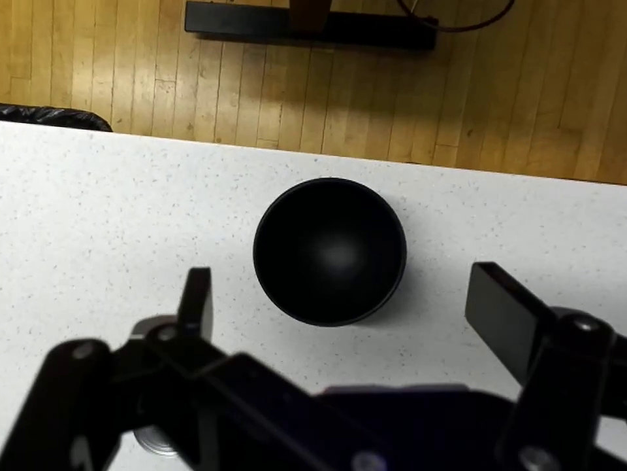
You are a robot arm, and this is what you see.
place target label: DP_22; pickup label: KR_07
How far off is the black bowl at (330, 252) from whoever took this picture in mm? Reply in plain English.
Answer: Somewhere near 442 millimetres.
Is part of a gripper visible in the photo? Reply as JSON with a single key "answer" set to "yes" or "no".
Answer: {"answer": "yes"}
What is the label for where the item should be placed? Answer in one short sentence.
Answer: The place target label is DP_22.
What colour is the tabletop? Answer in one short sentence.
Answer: The tabletop is white with small grey speckles.
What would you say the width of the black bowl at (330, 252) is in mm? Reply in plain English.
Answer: About 123 millimetres across.
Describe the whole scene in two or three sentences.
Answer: A round, dark bowl sits on a white speckled tabletop, with the dark fingers of a gripper reaching in from the bottom of the view. Beyond the table edge there is a wooden floor with a black bar-shaped base and a cable on it.
